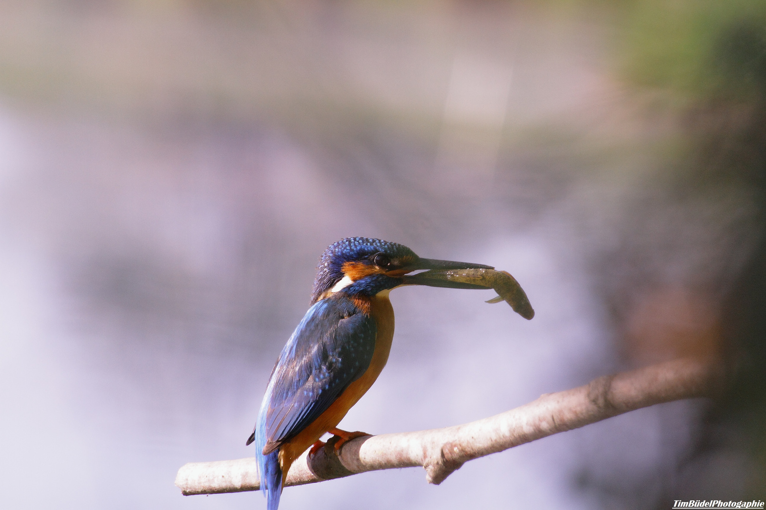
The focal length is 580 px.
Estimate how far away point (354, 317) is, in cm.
32.2
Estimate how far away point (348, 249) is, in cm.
34.3
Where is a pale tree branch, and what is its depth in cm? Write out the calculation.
Location: (474, 434)
Opposite edges: (183, 491), (719, 377)
Size in the image = sqrt((719 - 183)**2 + (491 - 377)**2) = 548 px
Physical size ~ 22.5 cm
Distance = focal length * physical size / size in the image = 580 * 22.5 / 548 = 23.8 cm
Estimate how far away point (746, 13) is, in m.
0.28
